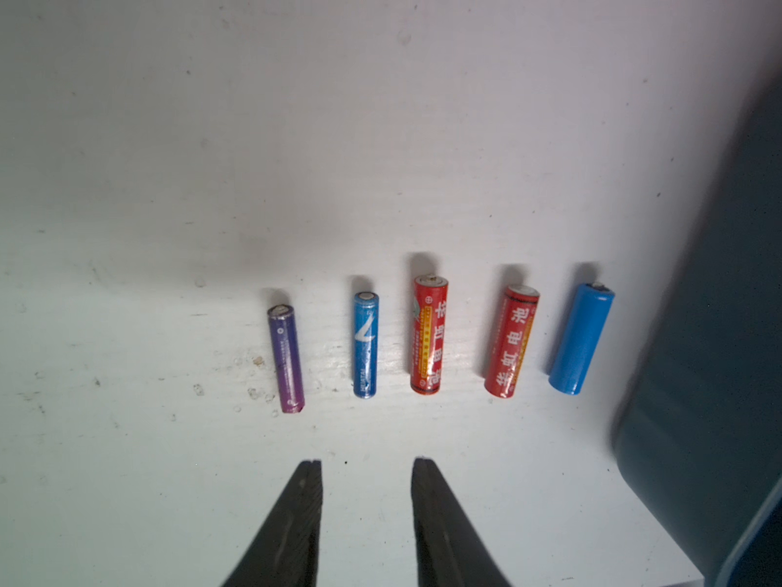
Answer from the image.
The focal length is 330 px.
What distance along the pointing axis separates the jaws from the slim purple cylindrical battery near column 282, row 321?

It's 0.042 metres.

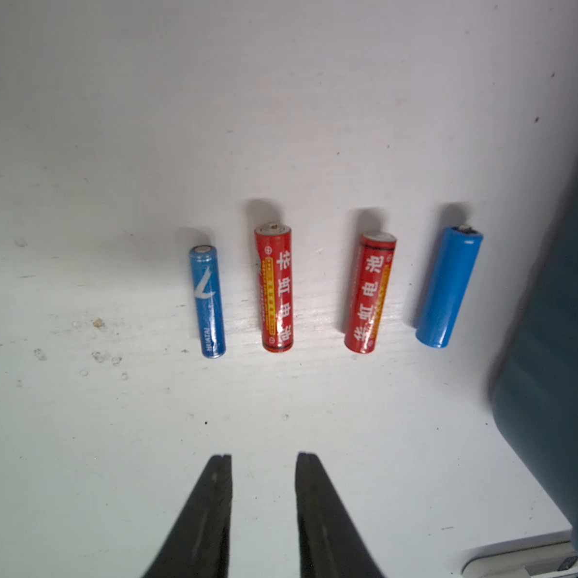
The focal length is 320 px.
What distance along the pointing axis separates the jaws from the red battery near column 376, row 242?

It's 0.051 metres.

